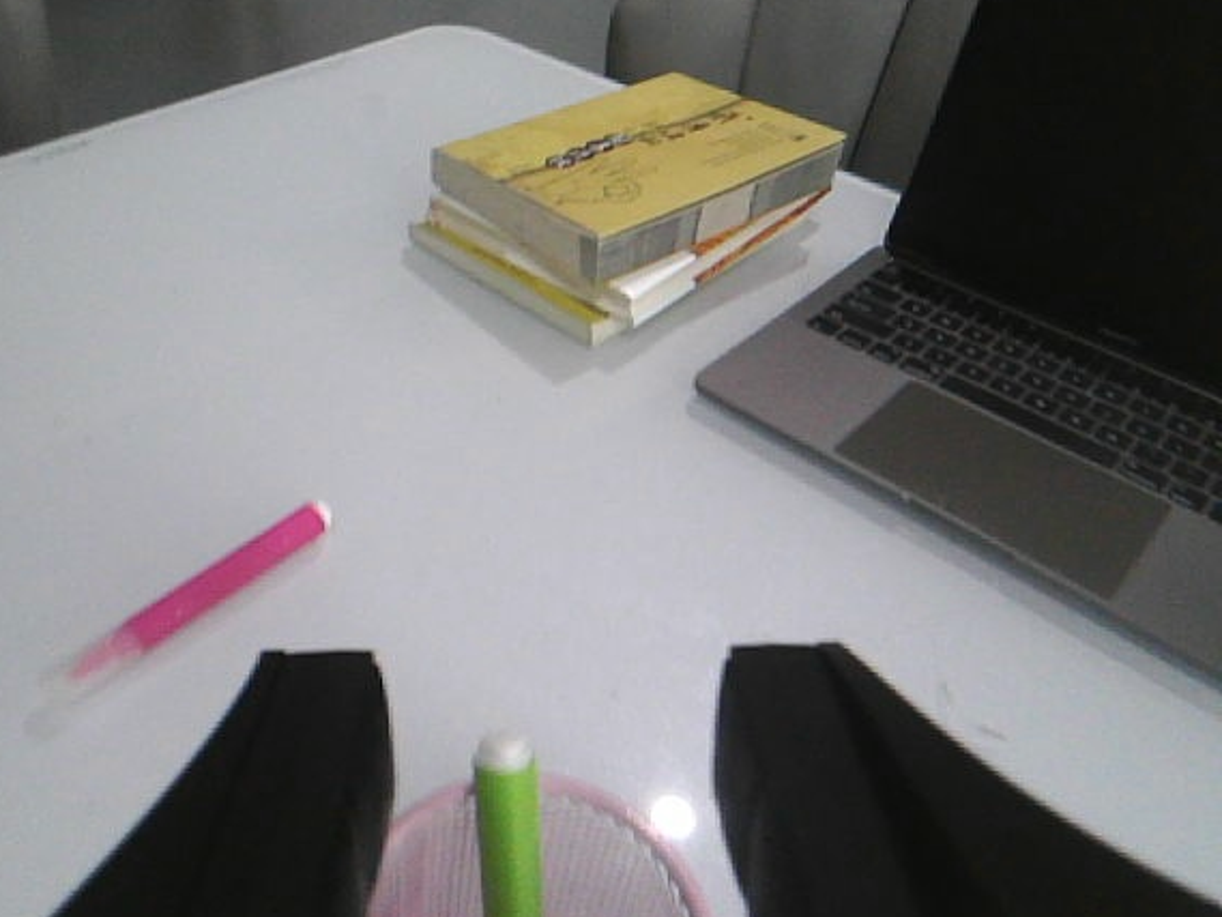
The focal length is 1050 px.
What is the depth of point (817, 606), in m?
0.455
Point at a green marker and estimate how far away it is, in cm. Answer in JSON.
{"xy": [503, 765], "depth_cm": 25.6}
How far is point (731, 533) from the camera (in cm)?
48.5
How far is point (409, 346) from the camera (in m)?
0.578
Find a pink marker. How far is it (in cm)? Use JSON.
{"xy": [256, 557], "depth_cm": 43.7}
